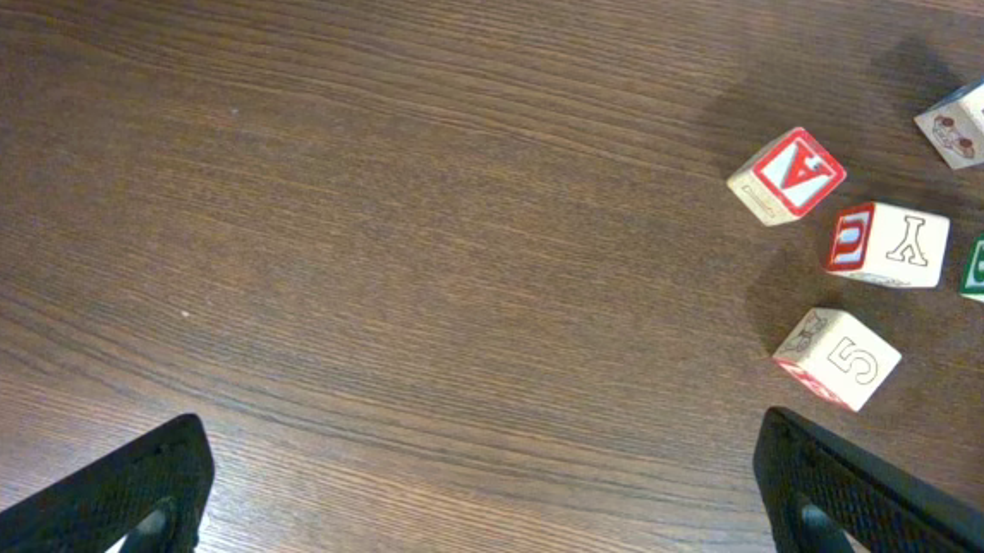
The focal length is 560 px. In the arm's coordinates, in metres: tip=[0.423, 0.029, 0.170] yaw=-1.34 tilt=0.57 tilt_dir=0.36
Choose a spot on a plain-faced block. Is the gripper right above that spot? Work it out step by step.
Plain-faced block: pixel (888, 246)
Going straight down, the gripper lands at: (514, 353)
Offset right in the image: about 0.158 m
Offset up in the image: about 0.049 m
Image right, in the arm's axes = (cos(yaw), sin(yaw)) = (cos(-1.34), sin(-1.34)) = (0.229, -0.973)
Image up, in the arm's axes = (-sin(yaw), cos(yaw)) = (0.973, 0.229)
Move = offset right * image right + offset up * image up = 0.158 * (0.229, -0.973) + 0.049 * (0.973, 0.229) = (0.084, -0.143) m
New position = tip + move = (0.423, 0.029) + (0.084, -0.143) = (0.507, -0.114) m
Length of the move = sqrt(0.084^2 + (-0.143)^2) = 0.166 m
Lined up (within 0.02 m)? 0.166 >= 0.02, so no
